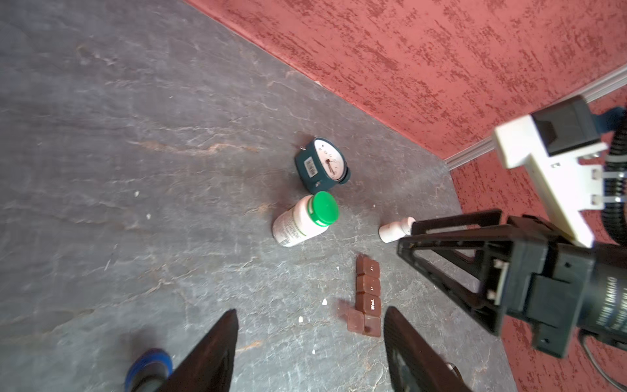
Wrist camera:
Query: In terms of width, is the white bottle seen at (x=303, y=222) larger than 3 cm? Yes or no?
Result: yes
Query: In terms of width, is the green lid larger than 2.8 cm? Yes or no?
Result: yes
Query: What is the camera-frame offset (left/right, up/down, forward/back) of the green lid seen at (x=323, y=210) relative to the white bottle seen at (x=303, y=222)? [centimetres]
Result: 2.4 cm right / 1.5 cm up / 0.9 cm back
